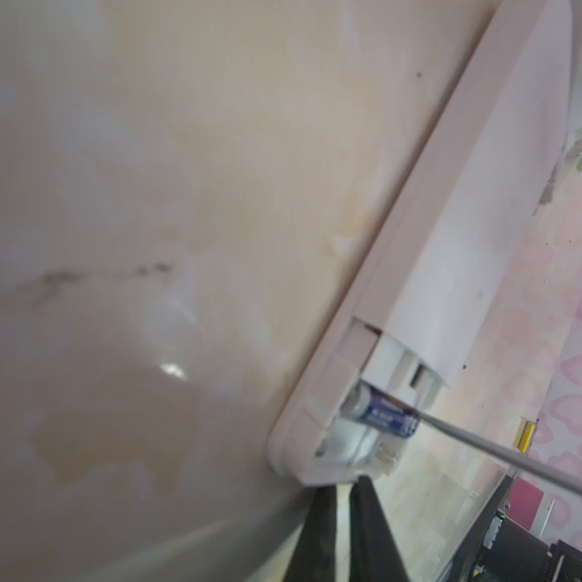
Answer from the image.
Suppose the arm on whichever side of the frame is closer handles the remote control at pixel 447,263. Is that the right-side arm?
yes
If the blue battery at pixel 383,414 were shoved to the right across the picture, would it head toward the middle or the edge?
the edge
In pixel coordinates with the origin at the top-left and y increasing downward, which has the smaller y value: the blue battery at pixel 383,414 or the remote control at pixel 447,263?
the remote control
